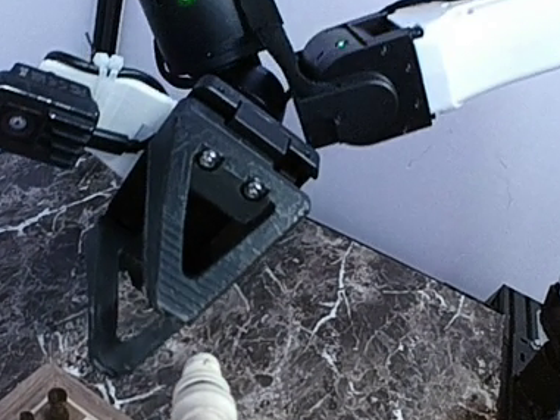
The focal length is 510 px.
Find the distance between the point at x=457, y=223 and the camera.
0.700 m

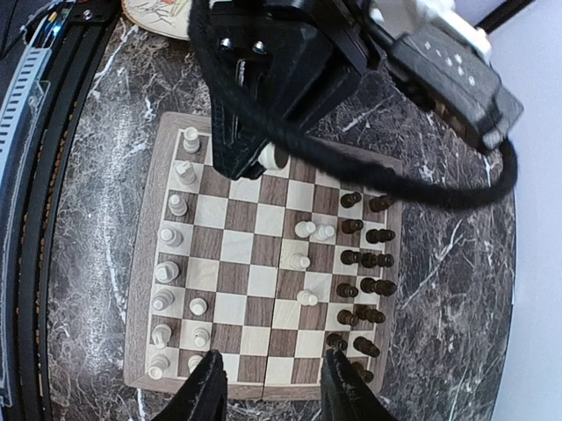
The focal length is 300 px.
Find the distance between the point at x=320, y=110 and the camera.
0.143 m

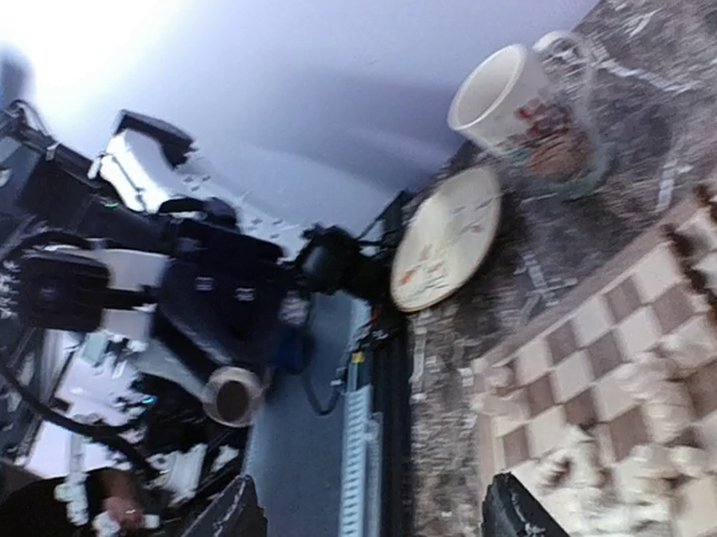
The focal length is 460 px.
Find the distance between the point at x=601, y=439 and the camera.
0.247 m

